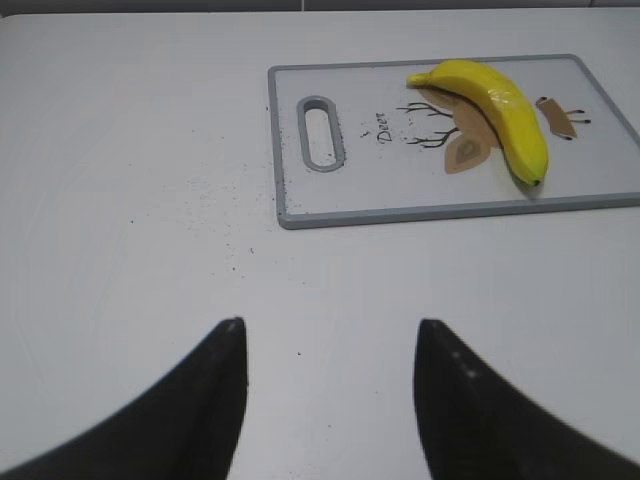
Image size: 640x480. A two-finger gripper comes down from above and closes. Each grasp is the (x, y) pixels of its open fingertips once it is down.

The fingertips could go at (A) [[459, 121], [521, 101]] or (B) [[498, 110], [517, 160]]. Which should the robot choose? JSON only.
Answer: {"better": "A", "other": "too_narrow"}

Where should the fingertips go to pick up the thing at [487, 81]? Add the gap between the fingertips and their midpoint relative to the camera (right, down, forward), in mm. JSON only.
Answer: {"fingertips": [[462, 128], [543, 123]], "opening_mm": 79, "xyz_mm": [175, -97, 478]}

